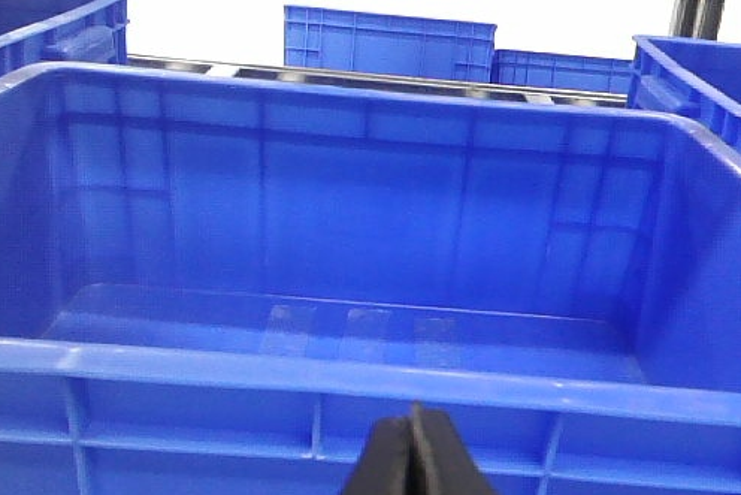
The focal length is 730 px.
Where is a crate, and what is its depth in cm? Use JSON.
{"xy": [323, 38], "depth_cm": 153.0}
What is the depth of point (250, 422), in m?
0.212
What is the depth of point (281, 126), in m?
0.485
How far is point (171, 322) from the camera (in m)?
0.509
